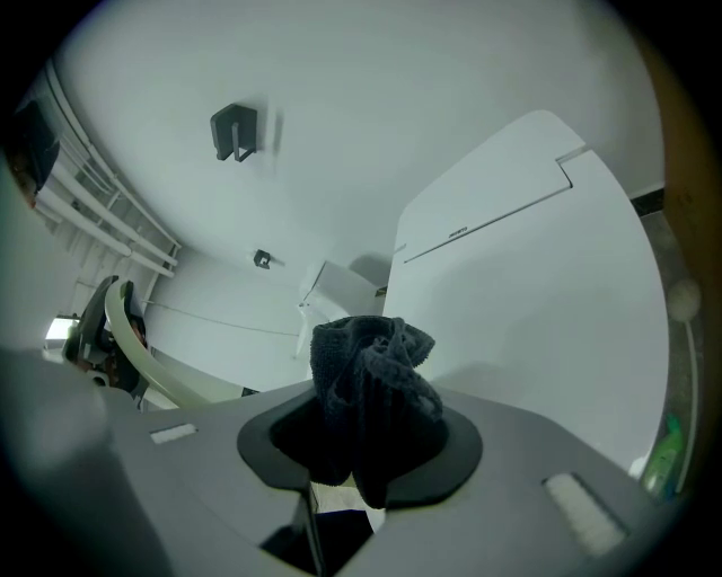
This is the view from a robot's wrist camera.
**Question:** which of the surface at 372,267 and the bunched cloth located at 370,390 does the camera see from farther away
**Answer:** The surface at 372,267.

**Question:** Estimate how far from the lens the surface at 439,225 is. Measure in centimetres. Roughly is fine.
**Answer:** Around 28 centimetres.

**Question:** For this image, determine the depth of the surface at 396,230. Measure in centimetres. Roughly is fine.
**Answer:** Depth: 69 centimetres.

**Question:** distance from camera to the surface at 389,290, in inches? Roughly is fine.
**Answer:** Approximately 15 inches.

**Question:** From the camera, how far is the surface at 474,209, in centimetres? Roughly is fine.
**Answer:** Close to 22 centimetres.

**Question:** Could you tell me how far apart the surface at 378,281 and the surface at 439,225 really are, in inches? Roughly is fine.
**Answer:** Just about 39 inches.

